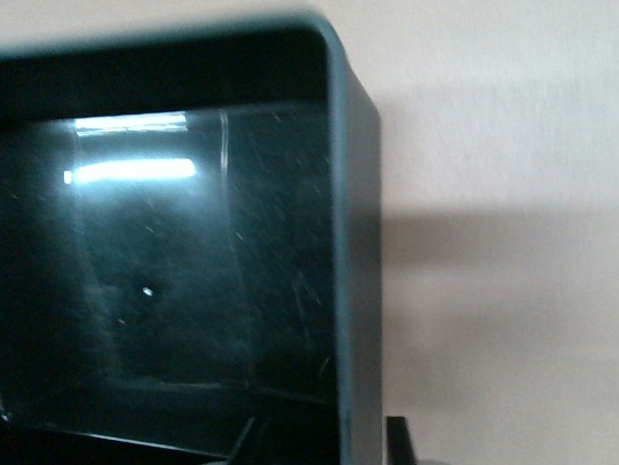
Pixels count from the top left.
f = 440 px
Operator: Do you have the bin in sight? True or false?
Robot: True.
